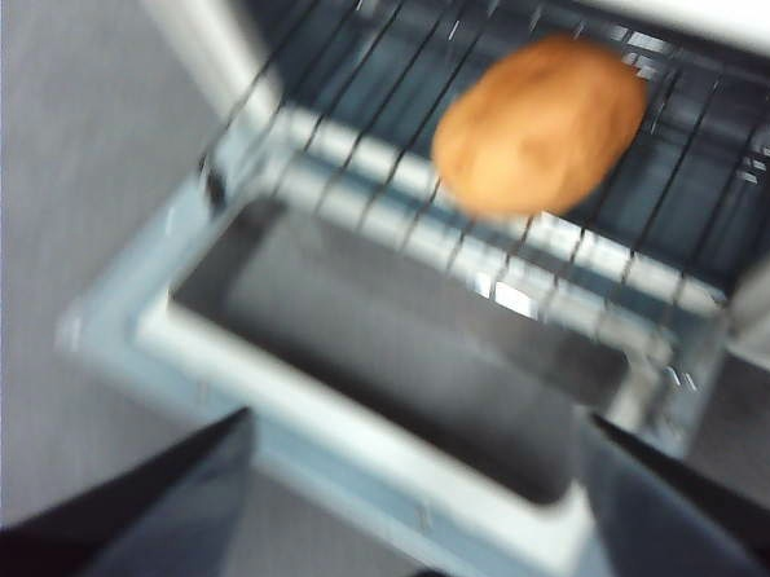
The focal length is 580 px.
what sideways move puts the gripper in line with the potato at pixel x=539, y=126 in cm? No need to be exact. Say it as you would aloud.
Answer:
right four centimetres
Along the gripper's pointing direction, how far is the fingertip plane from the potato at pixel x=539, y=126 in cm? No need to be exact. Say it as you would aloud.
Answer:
eleven centimetres
